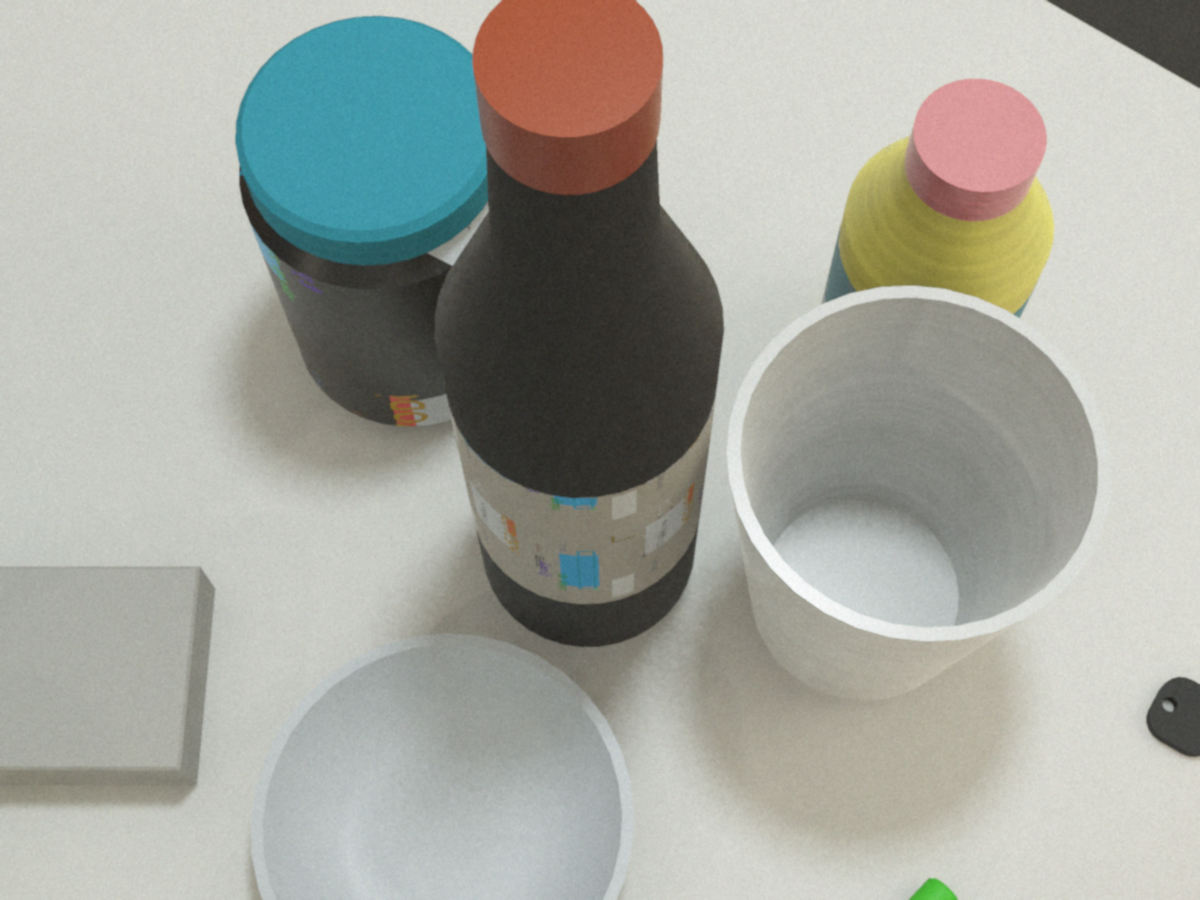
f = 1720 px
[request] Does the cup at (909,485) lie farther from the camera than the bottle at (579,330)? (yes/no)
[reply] Yes
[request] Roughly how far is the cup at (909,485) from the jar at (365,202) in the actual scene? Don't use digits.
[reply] Seventeen centimetres
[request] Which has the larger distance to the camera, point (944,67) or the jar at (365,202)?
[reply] Point (944,67)
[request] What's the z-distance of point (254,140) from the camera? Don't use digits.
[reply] Forty-one centimetres
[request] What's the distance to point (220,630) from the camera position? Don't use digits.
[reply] Forty-seven centimetres
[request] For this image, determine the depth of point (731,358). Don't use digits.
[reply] Fifty centimetres
